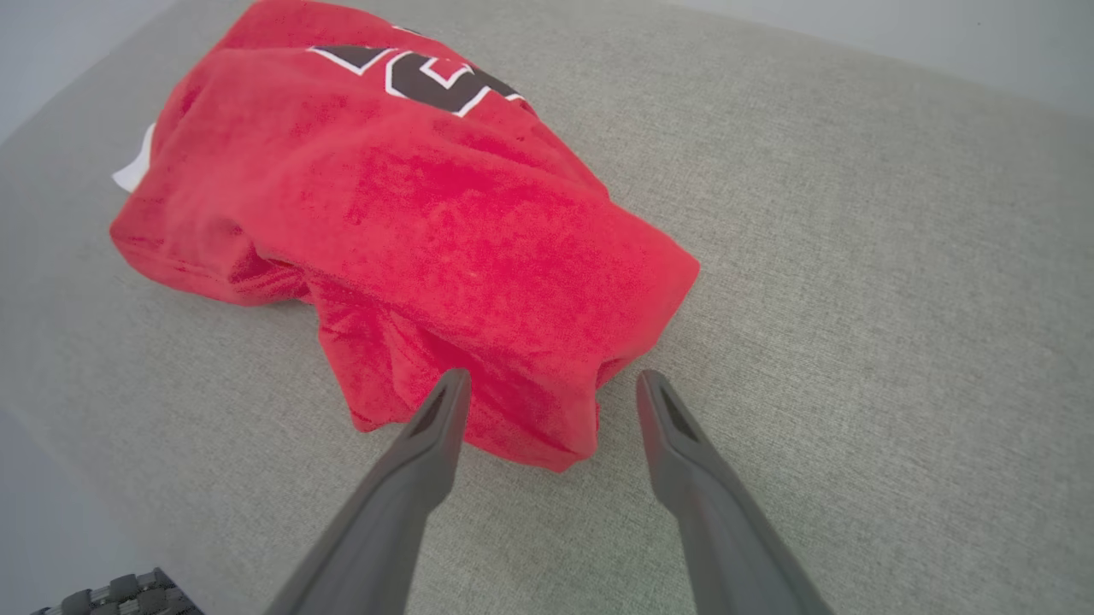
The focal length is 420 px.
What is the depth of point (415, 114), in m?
0.150
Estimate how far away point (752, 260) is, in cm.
20.0
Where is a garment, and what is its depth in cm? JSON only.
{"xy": [362, 186], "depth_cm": 14.0}
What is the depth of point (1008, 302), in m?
0.184
